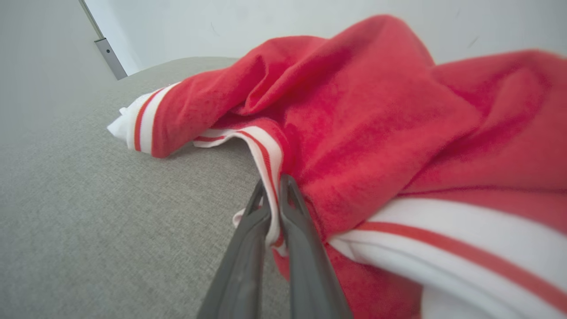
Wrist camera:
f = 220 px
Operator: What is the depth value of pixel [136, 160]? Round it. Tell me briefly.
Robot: The depth is 17 cm.
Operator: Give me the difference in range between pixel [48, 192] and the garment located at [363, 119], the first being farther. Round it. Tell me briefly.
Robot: Estimated 7 cm.
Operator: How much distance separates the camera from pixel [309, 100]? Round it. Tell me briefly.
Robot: 12 cm from the camera.
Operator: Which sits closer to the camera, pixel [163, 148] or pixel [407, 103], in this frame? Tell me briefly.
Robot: Pixel [407, 103] is nearer.
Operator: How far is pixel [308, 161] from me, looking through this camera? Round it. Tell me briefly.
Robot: 11 cm.
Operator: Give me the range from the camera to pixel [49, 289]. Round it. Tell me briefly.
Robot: 11 cm, roughly.
